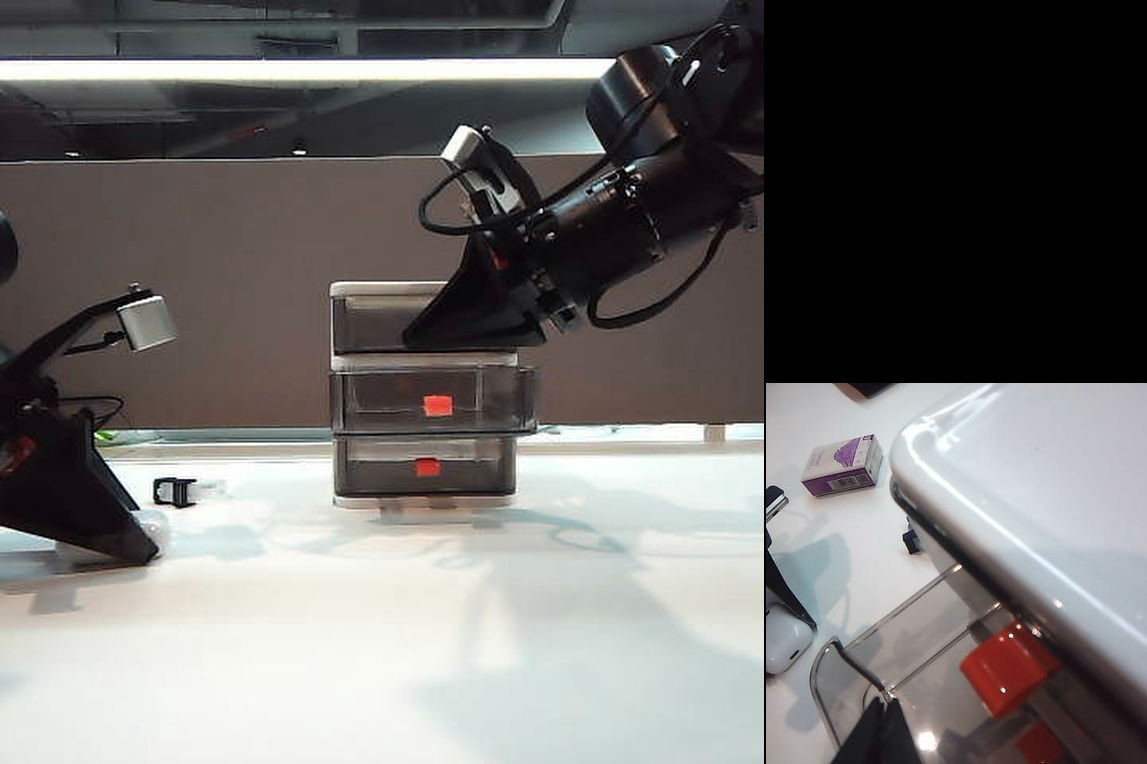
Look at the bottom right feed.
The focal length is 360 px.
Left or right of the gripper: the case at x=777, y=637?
Left

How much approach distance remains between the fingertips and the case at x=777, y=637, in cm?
13.7cm

